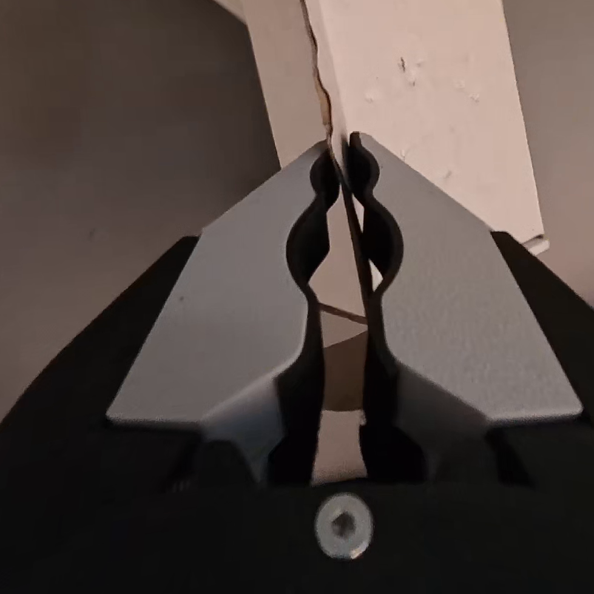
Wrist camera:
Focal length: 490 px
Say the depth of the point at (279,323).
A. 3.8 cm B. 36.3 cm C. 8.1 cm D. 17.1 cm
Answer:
C. 8.1 cm
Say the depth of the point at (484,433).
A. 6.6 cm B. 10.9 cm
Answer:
A. 6.6 cm
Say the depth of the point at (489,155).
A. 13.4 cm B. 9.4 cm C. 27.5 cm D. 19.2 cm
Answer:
D. 19.2 cm
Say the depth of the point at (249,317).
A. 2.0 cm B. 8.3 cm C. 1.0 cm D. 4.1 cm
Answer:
B. 8.3 cm
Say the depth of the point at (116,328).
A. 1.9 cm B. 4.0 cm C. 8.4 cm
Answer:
C. 8.4 cm
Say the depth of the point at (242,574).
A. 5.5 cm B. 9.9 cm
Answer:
A. 5.5 cm
